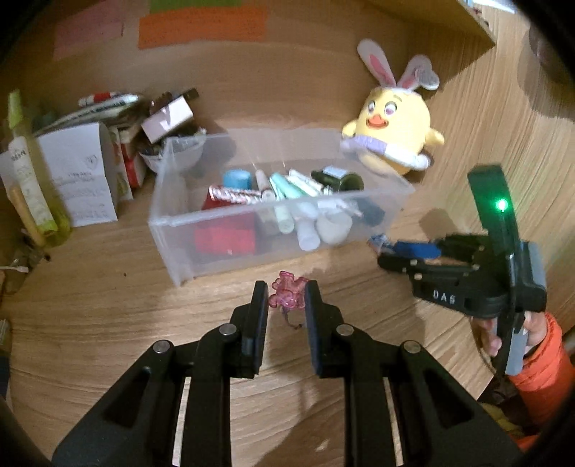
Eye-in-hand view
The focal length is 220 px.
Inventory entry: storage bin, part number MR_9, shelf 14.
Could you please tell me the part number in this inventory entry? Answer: The part number is MR_9.
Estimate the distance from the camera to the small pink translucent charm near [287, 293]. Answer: The camera is 12.8 centimeters from the small pink translucent charm near [287, 293].
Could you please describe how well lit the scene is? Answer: The scene is well lit, with soft shadows on the wooden table.
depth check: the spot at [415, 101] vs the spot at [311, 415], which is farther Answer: The spot at [415, 101] is the more distant one.
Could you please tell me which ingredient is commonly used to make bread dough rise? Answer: Yeast
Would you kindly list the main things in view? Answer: Clear plastic bin, plush toy, bottle, small pink item, black grippers, person's hand
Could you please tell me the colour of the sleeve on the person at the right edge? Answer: Bright orange-red
